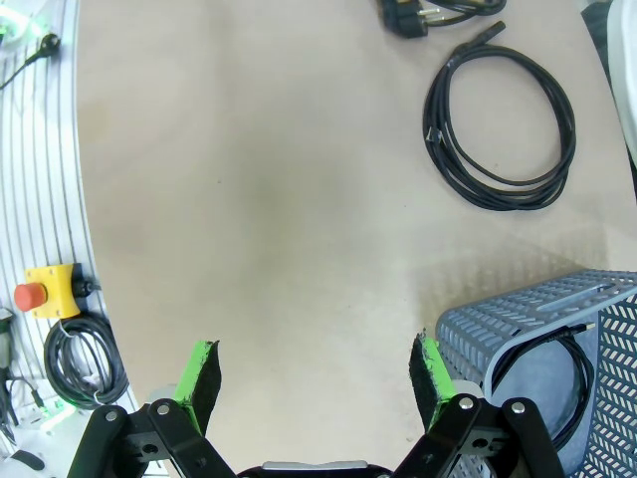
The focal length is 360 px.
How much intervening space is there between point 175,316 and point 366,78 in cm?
27.7

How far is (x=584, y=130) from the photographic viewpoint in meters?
0.30

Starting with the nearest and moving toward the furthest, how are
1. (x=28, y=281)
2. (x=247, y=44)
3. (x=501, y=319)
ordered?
1. (x=501, y=319)
2. (x=247, y=44)
3. (x=28, y=281)

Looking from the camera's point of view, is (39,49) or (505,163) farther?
(39,49)

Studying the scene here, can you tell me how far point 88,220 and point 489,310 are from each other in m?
0.38

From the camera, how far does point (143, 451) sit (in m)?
0.08

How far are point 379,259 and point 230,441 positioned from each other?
0.23 meters

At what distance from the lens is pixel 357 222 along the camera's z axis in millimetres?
306

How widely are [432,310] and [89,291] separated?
1.452 ft

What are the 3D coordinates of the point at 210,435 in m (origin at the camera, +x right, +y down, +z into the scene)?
(-0.108, 0.191, 0.318)

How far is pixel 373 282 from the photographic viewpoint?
0.31 meters

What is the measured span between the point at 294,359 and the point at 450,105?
0.898 ft

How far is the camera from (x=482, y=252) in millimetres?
309

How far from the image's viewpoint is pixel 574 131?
0.935ft

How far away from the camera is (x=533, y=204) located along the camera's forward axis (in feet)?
0.98

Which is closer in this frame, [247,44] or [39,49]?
[247,44]

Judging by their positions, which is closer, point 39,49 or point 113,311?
point 113,311

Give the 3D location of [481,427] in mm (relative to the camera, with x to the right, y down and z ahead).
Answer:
(44, 49, 82)

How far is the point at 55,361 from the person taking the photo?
432 mm

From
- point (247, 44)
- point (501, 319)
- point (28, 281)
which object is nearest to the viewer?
point (501, 319)

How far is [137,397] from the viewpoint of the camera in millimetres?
314

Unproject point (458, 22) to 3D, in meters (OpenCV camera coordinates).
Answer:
(0.138, -0.220, 0.288)

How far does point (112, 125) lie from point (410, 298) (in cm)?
32.6
